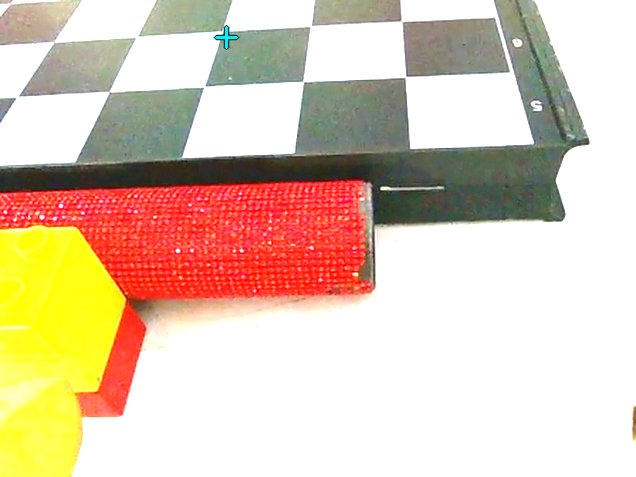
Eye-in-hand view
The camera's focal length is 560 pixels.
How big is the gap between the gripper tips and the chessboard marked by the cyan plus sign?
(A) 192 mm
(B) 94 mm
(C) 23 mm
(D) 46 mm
(A)
